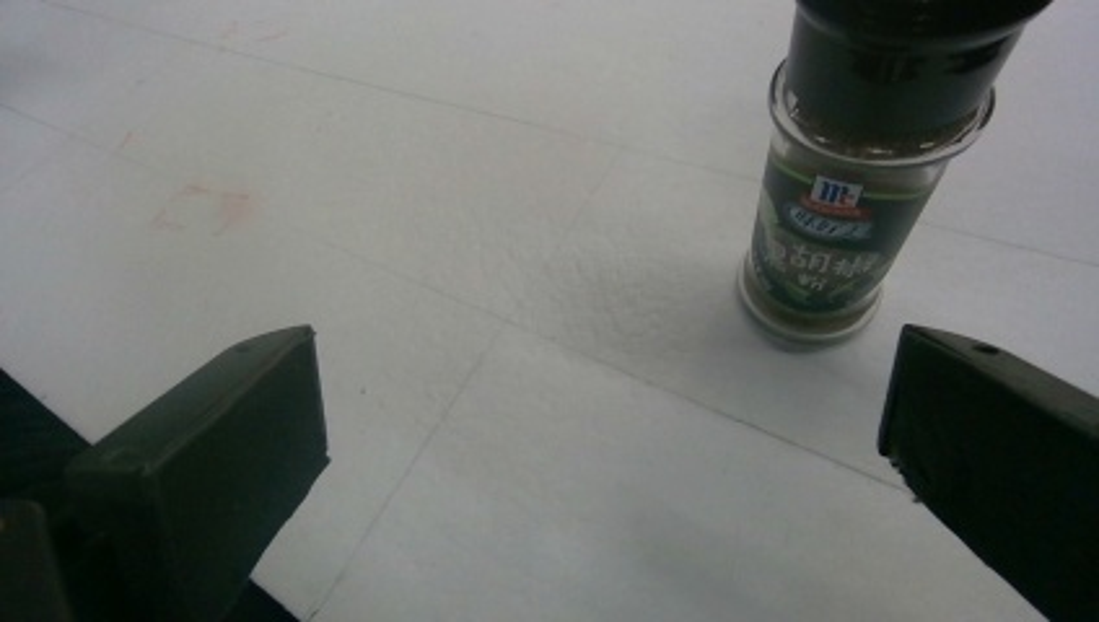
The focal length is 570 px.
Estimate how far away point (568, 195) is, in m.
0.227
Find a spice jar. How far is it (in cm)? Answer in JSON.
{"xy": [856, 182], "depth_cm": 11.8}
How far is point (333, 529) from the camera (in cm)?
17.2
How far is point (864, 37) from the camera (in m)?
0.095
